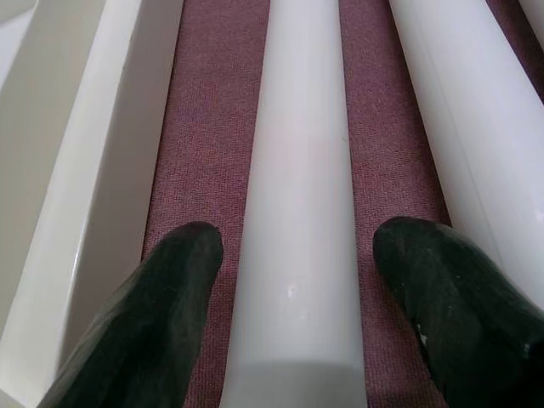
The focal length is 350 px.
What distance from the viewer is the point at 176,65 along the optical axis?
0.18m

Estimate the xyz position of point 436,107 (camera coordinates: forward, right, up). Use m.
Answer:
(0.120, 0.057, 0.032)

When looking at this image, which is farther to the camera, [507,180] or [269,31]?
[269,31]

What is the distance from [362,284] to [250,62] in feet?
0.41

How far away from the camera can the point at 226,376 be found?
0.10 meters

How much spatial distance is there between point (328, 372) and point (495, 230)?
59mm

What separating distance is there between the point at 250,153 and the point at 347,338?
86mm

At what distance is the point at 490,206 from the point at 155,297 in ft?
0.30

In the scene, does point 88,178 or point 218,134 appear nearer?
point 88,178

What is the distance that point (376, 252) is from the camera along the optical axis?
0.10m

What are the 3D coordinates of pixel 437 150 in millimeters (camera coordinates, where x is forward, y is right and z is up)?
(118, 57, 17)

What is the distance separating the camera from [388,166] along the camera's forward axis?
5.40 inches

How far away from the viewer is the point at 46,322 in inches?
3.54

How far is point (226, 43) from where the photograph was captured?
0.18 metres

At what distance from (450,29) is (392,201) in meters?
0.07

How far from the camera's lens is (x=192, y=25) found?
0.20 meters

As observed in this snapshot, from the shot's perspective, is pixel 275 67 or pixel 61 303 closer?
pixel 61 303

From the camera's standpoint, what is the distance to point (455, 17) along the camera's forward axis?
12.9 centimetres

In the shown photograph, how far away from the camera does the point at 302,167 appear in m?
0.11

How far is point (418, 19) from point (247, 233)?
0.358 ft

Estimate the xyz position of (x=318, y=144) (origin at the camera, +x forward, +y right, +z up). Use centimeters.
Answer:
(11.7, 1.5, 1.9)
